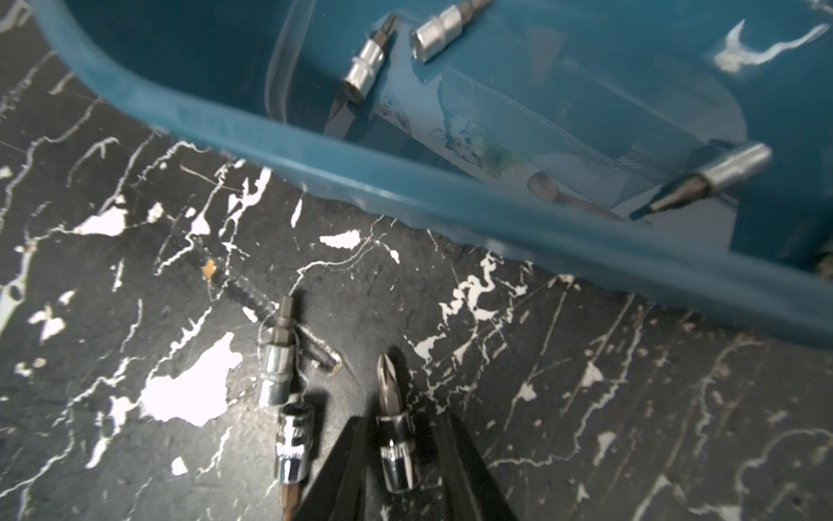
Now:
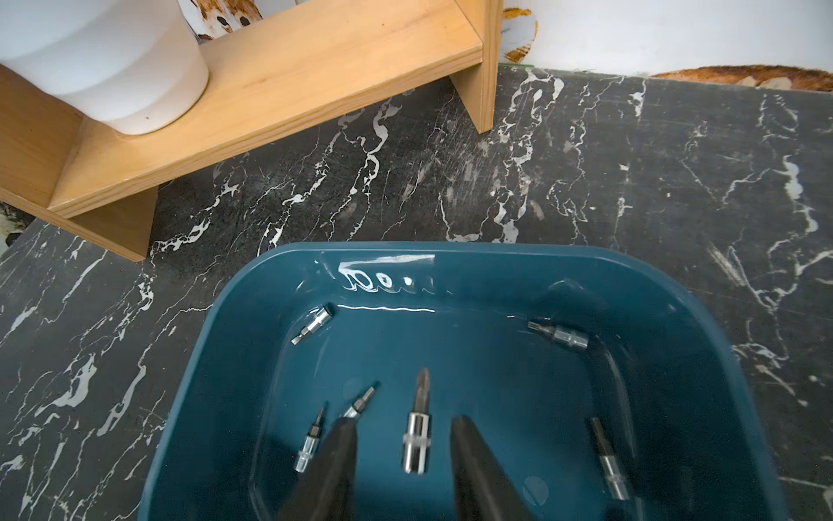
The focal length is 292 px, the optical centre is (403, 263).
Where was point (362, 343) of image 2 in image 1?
out of view
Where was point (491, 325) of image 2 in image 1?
out of view
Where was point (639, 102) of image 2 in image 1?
out of view
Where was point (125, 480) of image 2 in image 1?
[51, 97]
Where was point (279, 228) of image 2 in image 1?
out of view
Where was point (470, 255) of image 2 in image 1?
out of view
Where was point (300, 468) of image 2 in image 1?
[349, 89]
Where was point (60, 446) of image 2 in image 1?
out of view
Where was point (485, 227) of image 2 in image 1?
out of view
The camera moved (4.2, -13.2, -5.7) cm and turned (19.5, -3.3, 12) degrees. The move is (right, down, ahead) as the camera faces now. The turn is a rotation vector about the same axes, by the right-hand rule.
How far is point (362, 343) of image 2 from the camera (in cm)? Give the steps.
Match in image 1: out of view, so can't triangulate
Depth ≈ 21.0 cm
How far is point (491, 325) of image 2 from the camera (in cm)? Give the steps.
Match in image 1: out of view, so can't triangulate
Depth ≈ 19.6 cm
